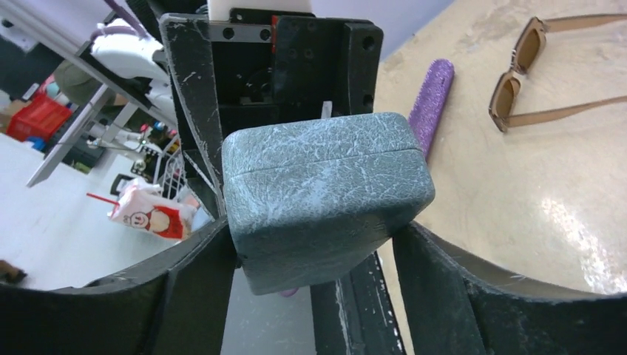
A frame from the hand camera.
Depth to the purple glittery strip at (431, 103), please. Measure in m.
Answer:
Somewhere near 0.450 meters.
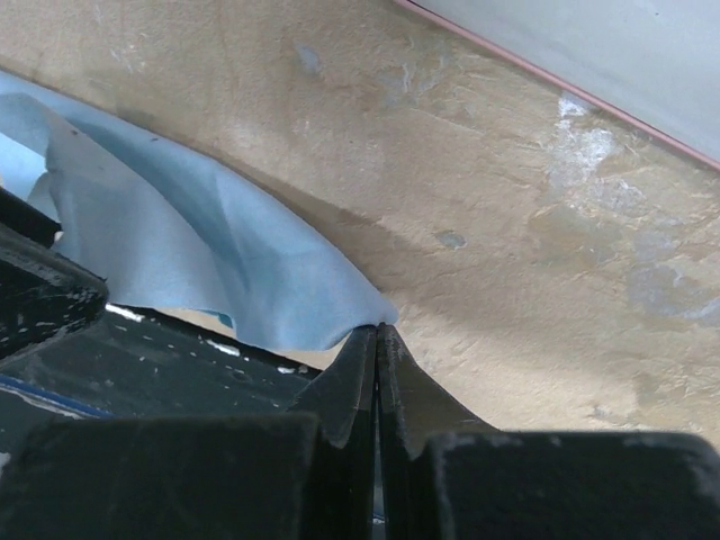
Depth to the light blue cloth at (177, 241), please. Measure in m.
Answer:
Somewhere near 0.146 meters.
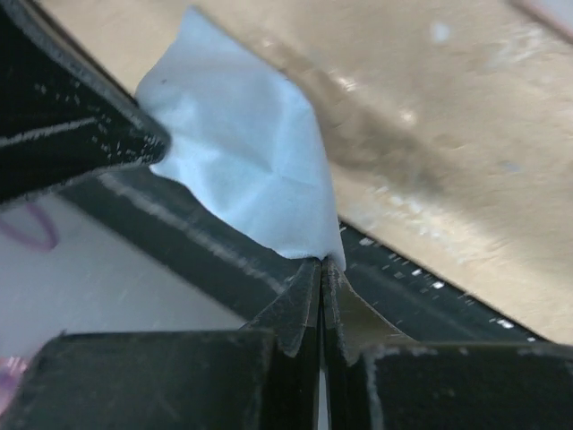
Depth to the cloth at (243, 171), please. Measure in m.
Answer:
Somewhere near 0.148 meters.
